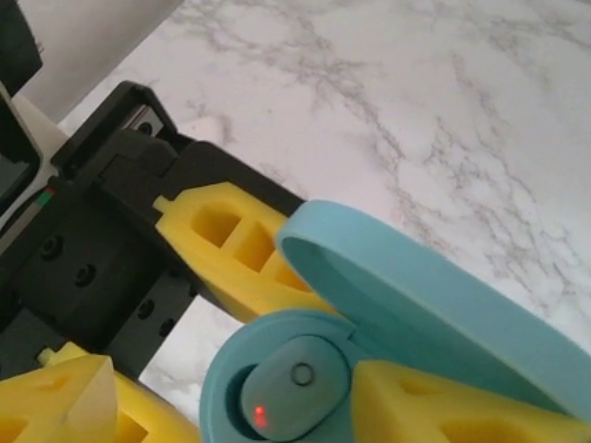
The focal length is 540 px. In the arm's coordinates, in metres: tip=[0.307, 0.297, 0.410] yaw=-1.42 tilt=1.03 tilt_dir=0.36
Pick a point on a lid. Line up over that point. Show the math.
Lid: at (486, 332)
Spot straight below the gripper: (257, 384)
Gap right in the picture ≈ 0.039 m
Gap up in the picture ≈ 0.000 m
Picture right, in the arm's axes = (cos(yaw), sin(yaw)) = (cos(-1.42), sin(-1.42)) = (0.150, -0.989)
Picture up, in the arm's axes = (-sin(yaw), cos(yaw)) = (0.989, 0.150)
Move = gap right * picture right + gap up * picture up = 0.039 * (0.150, -0.989) + 0.000 * (0.989, 0.150) = (0.006, -0.039) m
Goal = tip + move = (0.307, 0.297) + (0.006, -0.039) = (0.313, 0.258) m
Distance to move = sqrt(0.006^2 + (-0.039)^2) = 0.039 m
Already lined up (within 0.02 m)? 0.039 >= 0.02, so no
